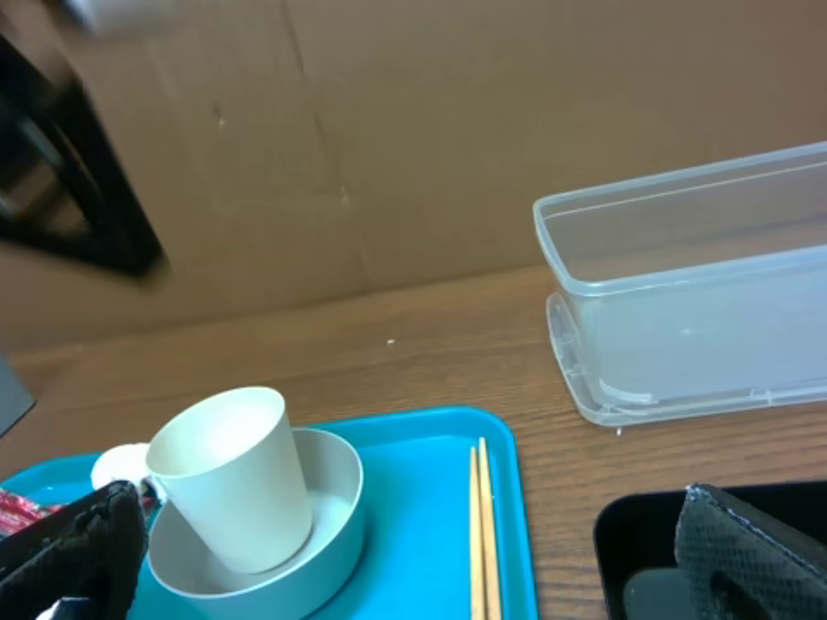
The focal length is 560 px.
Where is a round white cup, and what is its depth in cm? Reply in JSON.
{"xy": [224, 465], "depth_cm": 27.3}
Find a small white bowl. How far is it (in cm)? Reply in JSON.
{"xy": [281, 593], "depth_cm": 26.8}
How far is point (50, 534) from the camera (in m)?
0.073
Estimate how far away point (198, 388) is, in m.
0.550
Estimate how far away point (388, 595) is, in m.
0.293
